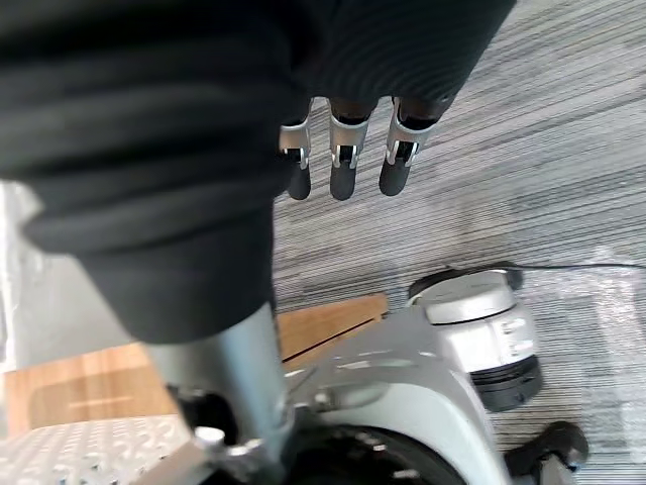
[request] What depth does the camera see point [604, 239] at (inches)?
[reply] 20.9 in
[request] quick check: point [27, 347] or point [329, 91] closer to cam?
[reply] point [329, 91]
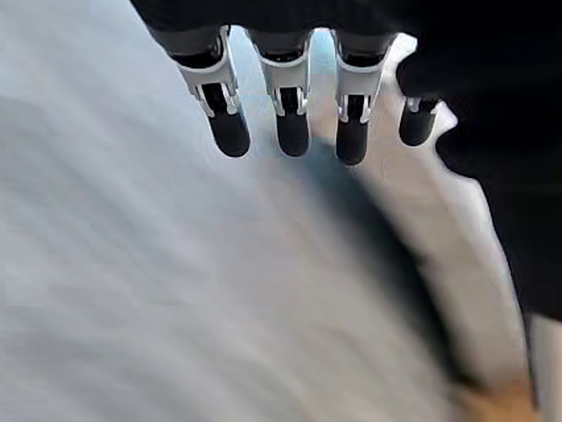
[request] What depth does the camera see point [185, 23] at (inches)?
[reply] 4.0 in
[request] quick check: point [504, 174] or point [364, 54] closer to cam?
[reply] point [504, 174]
